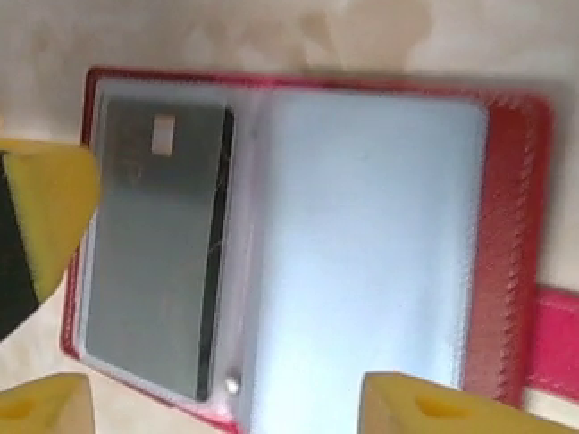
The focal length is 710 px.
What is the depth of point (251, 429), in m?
0.19
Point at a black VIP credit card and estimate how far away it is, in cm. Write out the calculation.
Location: (163, 152)
Opposite edges: (145, 380), (167, 102)
Span in pixels = sqrt((167 - 145)**2 + (380 - 102)**2) = 279 px
True span ~ 8.7 cm
Depth = focal length * true span / span in pixels = 710 * 8.7 / 279 = 22.1 cm
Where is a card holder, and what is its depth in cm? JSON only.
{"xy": [299, 236], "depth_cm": 18.6}
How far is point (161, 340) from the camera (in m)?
0.21
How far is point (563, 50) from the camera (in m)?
0.15
